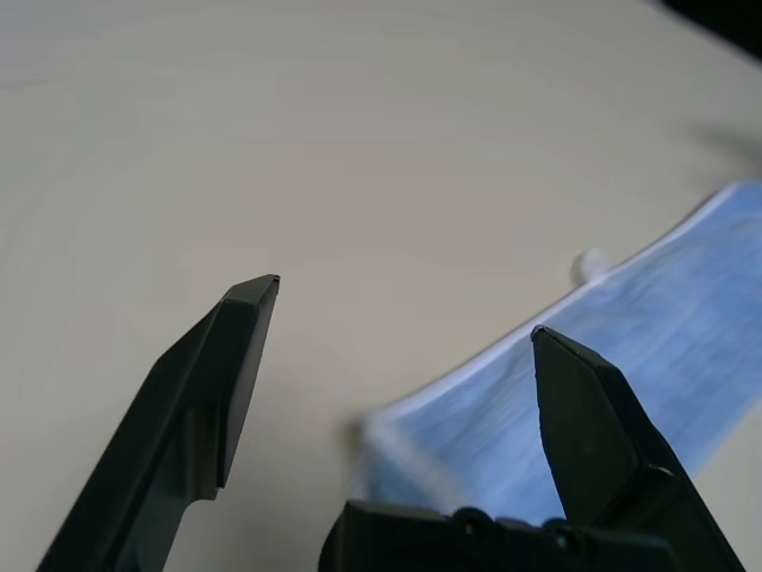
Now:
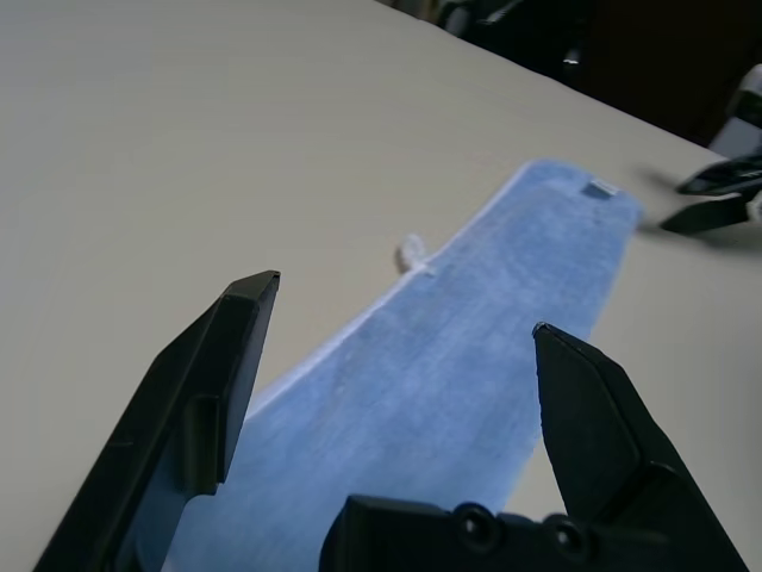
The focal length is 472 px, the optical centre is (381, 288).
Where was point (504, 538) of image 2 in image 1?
on the gripper
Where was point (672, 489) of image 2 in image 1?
on the gripper
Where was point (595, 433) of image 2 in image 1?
on the gripper
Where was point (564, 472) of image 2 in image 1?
on the gripper
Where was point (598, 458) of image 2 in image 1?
on the gripper
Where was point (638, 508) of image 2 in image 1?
on the gripper
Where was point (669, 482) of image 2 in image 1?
on the gripper
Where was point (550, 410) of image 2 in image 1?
on the gripper
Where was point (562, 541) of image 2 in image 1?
on the gripper
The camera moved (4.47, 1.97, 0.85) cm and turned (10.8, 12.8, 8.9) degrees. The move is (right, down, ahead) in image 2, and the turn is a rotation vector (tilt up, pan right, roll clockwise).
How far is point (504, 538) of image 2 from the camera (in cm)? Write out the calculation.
In image 1: it moves with the camera, so can't triangulate
Depth ≈ 5.9 cm
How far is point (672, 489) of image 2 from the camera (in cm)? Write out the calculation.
In image 1: it moves with the camera, so can't triangulate
Depth ≈ 7.6 cm
